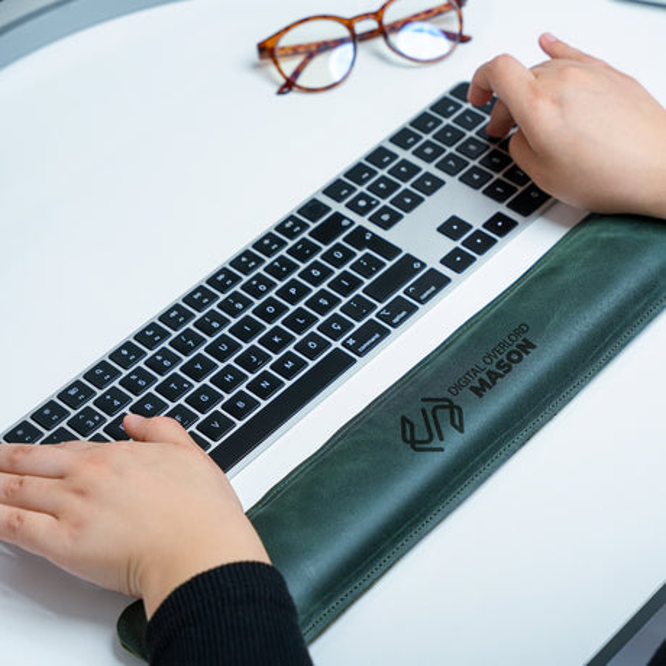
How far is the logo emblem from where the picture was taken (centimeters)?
78.3 cm.
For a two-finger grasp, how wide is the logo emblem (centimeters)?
3.2 cm.
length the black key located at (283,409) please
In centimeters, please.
8.6 cm.
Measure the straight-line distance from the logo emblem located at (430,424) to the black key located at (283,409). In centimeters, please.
7.7 cm.
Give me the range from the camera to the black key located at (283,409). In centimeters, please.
80.0 cm.
